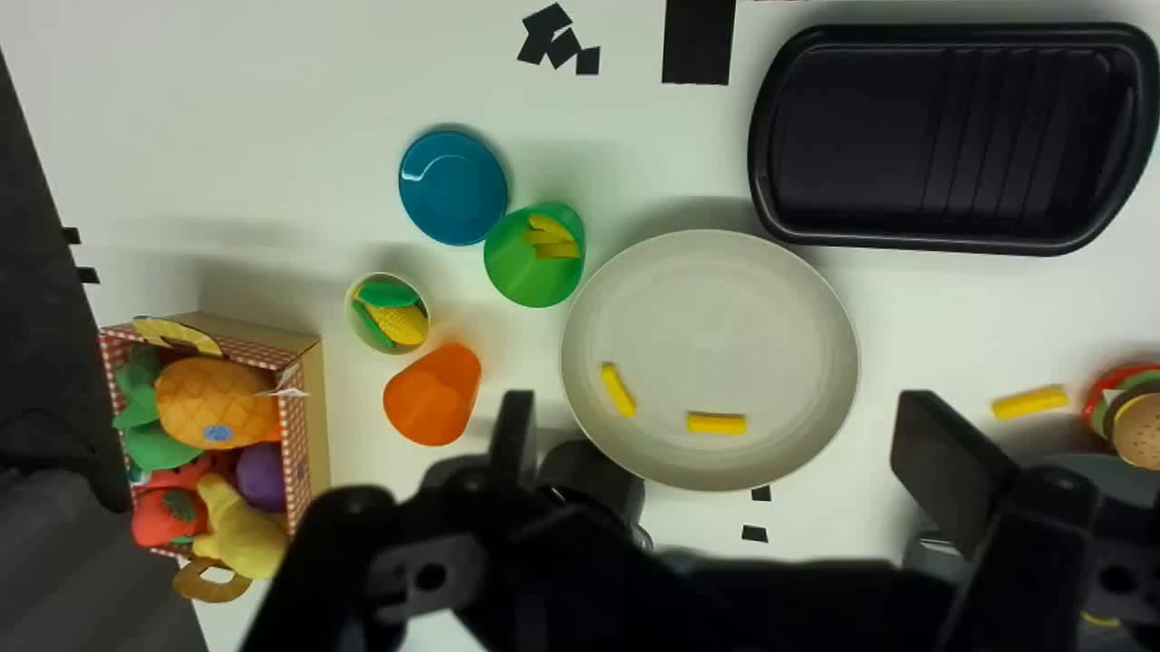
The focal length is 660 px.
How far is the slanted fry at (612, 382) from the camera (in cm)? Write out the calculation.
Actual size ≈ 5.7 cm
Endpoints: (602, 364), (632, 417)
Apparent size = √((632 − 602)² + (417 − 364)²) = 61 px
Distance = focal length × actual size / apparent size = 660 × 5.7 / 61 = 61.7 cm
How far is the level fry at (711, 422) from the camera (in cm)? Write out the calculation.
Actual size ≈ 5.5 cm
Endpoints: (685, 421), (746, 425)
Apparent size = √((746 − 685)² + (425 − 421)²) = 61 px
Distance = focal length × actual size / apparent size = 660 × 5.5 / 61 = 59.5 cm
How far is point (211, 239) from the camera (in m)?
0.647
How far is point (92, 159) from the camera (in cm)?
63.6
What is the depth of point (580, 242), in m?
0.512
